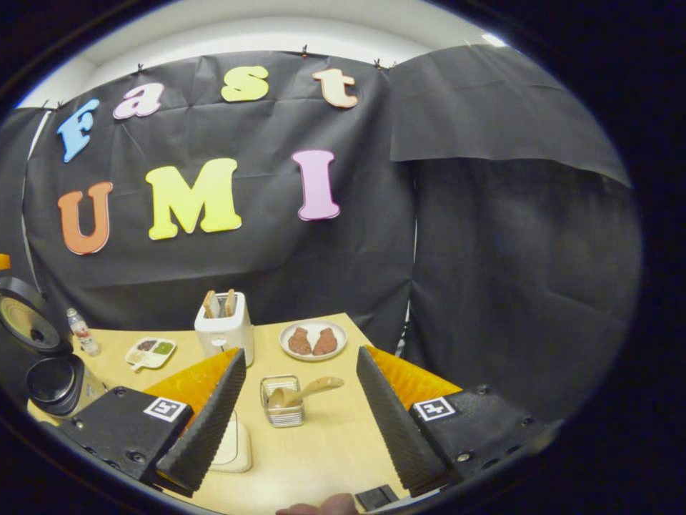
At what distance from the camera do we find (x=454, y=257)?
2.790 ft

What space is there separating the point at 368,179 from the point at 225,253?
2.222ft

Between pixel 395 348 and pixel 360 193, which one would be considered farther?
pixel 395 348

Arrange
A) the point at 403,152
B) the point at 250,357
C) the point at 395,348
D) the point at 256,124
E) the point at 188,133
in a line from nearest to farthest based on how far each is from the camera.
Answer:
1. the point at 250,357
2. the point at 188,133
3. the point at 256,124
4. the point at 403,152
5. the point at 395,348

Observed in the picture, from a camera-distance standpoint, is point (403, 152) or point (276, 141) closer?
point (276, 141)

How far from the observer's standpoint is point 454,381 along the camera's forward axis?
803 millimetres

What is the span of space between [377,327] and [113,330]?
1243mm

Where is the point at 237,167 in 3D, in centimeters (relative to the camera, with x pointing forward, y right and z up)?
(73.4, -37.8, 39.2)

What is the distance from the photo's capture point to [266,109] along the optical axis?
0.734 metres

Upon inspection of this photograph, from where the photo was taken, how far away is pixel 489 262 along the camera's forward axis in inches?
27.57

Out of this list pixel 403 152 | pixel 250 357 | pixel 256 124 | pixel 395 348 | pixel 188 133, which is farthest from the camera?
pixel 395 348

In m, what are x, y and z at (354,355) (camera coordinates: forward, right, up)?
(0.567, 0.040, -0.297)

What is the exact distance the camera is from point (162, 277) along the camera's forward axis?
0.649 meters

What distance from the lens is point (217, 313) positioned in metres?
0.532

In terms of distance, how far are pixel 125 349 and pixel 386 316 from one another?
112.1 cm

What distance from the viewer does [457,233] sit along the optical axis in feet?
2.693

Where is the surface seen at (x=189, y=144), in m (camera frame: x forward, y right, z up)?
(0.629, -0.556, 0.503)

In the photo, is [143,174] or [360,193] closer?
[143,174]

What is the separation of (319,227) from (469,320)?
735 mm

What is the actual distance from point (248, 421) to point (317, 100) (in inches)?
50.39

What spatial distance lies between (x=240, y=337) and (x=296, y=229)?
503mm

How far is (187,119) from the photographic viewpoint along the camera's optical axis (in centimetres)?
59.3

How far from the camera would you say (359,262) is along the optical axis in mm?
985
